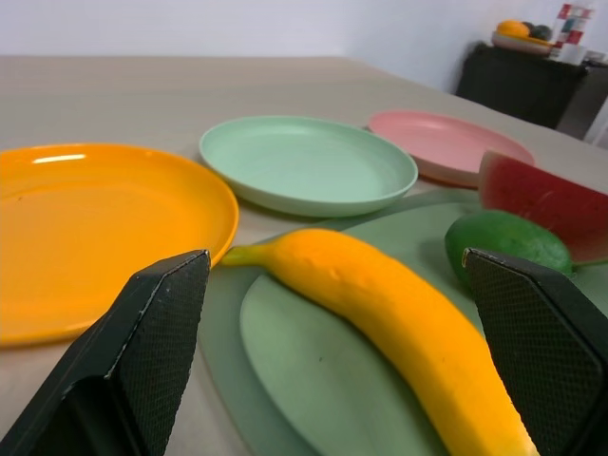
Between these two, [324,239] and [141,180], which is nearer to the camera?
[324,239]

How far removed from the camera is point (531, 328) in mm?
73

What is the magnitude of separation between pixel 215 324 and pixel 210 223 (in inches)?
3.20

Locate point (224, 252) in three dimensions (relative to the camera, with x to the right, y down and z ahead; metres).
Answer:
(-0.044, 0.013, 0.209)

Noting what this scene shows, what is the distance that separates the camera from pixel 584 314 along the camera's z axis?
6.5cm

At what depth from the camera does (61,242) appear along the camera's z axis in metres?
0.224

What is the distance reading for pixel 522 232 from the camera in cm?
21.9

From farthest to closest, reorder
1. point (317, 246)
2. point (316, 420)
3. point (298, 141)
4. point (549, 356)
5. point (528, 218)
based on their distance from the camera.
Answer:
point (298, 141) → point (528, 218) → point (317, 246) → point (316, 420) → point (549, 356)

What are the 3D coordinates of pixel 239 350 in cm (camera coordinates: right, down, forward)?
(-3.0, 5.6, 17.4)

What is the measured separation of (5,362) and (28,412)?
0.135 m

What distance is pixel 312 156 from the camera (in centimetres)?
38.2

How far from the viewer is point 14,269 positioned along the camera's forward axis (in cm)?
20.0

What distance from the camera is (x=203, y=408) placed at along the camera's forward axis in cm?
15.1

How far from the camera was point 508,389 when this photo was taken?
82 mm

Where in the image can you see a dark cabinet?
(532, 85)

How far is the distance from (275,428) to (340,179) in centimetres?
24.2

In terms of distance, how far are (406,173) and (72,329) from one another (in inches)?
11.08

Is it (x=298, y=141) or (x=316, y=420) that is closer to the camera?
(x=316, y=420)
